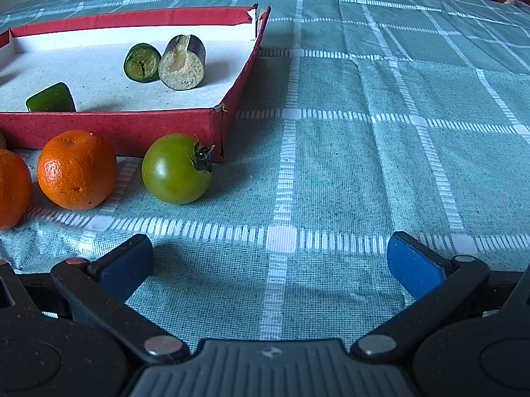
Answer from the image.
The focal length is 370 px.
A card covers exactly one half of the image, right or left. Which half must it be if the green tomato at (175, 166) is hidden?
left
As a diptych made by cutting this image in two, which panel shows the part of the red-walled box at (83, 51), left or right?
left
